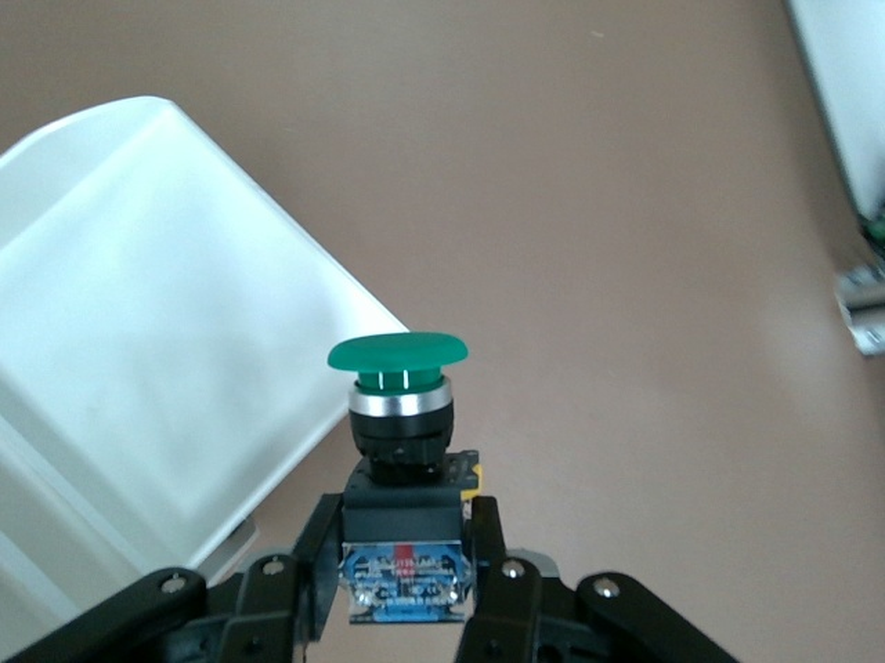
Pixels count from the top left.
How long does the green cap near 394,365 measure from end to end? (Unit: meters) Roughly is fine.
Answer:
0.03 m
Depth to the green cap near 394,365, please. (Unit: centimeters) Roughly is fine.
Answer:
14 cm
